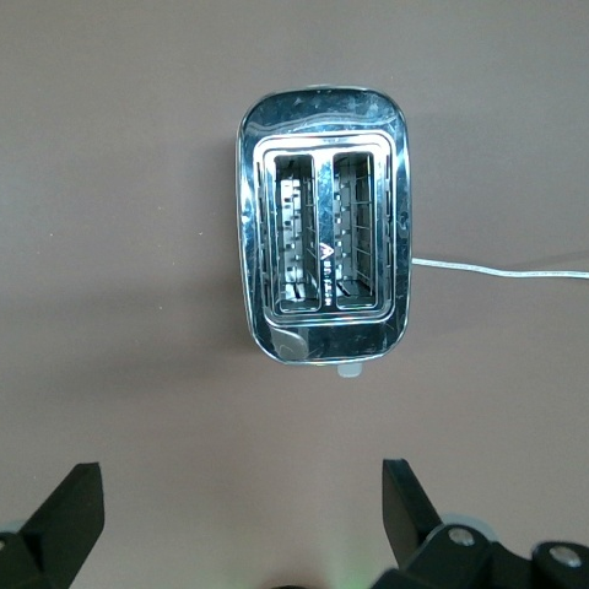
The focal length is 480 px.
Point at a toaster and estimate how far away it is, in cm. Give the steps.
Pixel: (324, 221)
Edges: (320, 87), (329, 363)
Size in pixels = √((329 - 320)² + (363 - 87)²) = 276 px
Actual size ≈ 24.7 cm
Depth = focal length · actual size / size in pixels = 480 · 24.7 / 276 = 43.0 cm
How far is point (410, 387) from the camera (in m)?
0.642
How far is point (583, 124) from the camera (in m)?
0.583
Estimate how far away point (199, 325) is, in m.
0.624
